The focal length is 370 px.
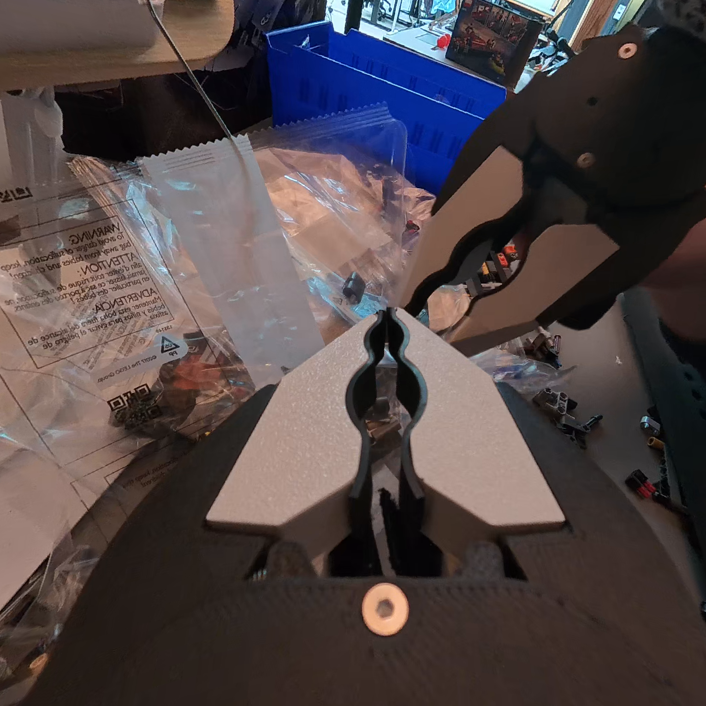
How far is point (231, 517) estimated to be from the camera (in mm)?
67

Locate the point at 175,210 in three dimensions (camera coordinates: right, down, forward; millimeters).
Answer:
(-70, -57, 157)

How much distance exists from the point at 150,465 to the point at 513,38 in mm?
1698

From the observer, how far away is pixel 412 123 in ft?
1.372

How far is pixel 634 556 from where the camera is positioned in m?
0.055

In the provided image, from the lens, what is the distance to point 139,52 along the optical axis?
14.3cm

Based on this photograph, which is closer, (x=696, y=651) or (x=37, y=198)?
(x=696, y=651)

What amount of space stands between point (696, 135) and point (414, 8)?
20.495 feet

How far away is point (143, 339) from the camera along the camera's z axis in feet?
0.745

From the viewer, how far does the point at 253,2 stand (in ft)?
1.336

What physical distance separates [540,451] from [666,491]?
0.871 feet

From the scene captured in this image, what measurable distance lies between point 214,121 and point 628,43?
424 mm

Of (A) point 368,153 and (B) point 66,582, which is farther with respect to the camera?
(A) point 368,153

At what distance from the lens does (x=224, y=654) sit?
0.047 metres

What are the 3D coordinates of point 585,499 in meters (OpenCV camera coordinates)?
(0.042, 0.027, 0.063)

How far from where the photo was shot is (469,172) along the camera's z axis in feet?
0.517

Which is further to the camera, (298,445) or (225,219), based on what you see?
(225,219)

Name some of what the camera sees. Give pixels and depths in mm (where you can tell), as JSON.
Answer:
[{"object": "clear plastic parts bag", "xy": [233, 244]}, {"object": "blue bin", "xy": [376, 91], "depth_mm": 407}]
